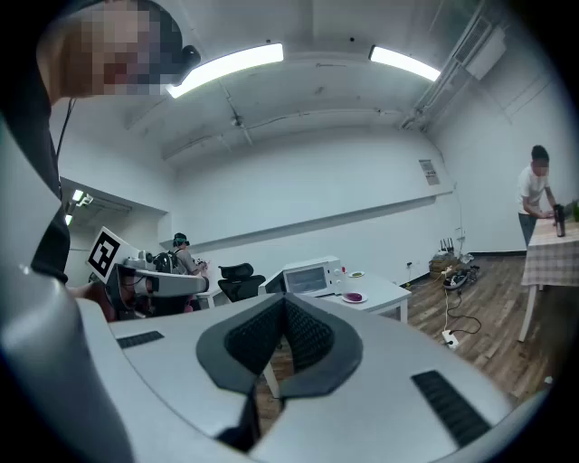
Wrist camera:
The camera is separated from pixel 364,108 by 1.70 m.
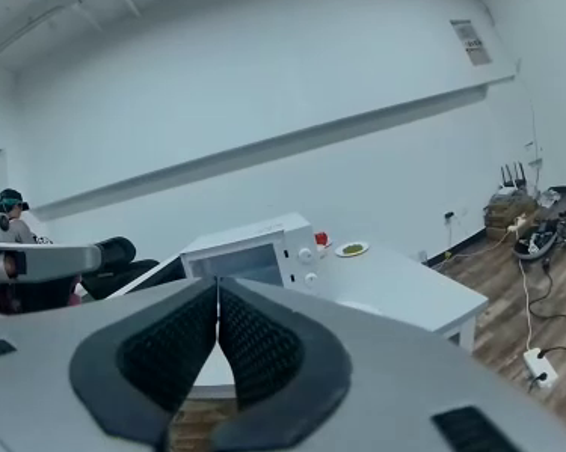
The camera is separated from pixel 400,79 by 1.69 m.
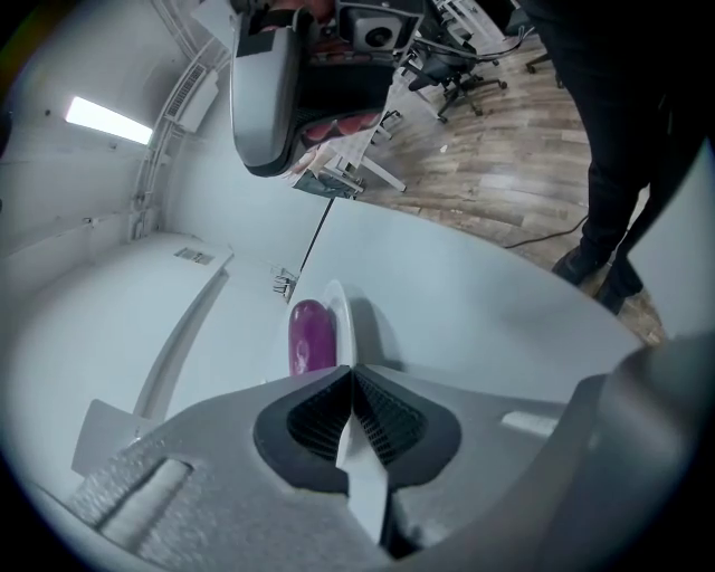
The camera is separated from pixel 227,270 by 2.34 m.
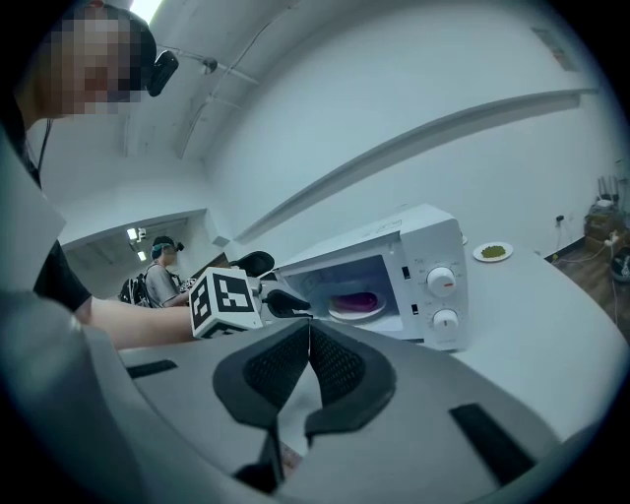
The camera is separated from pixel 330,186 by 1.38 m.
